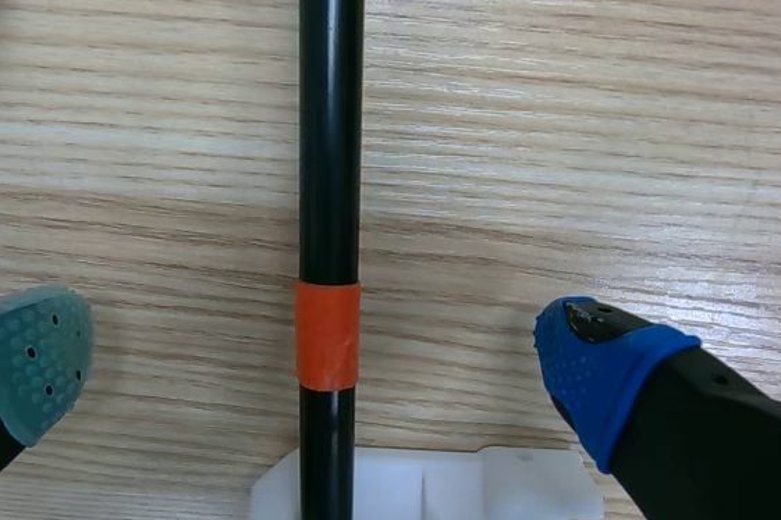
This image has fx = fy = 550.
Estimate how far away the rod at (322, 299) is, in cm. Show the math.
Real size ≈ 1.0 cm
Edge pixels: (297, 299), (358, 300)
Size in pixels = √((358 − 297)² + (300 − 299)²) = 61 px
Depth = focal length × real size ÷ size in pixels = 550 × 1.0 ÷ 61 = 9.0 cm
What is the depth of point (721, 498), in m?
0.068
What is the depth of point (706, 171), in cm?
12.3
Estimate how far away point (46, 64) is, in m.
0.116
